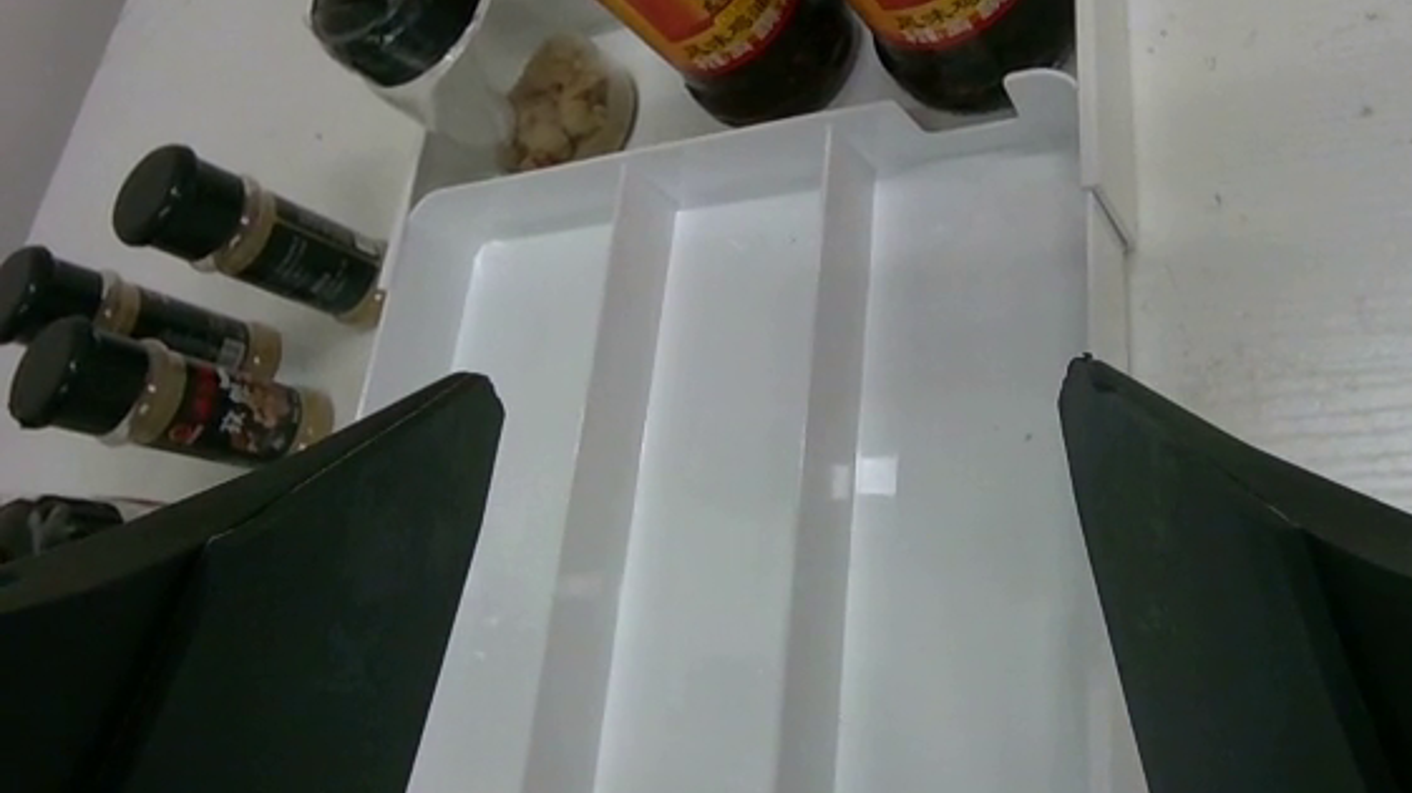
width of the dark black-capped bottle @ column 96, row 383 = 1.4 inches
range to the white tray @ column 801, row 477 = 10.5 inches
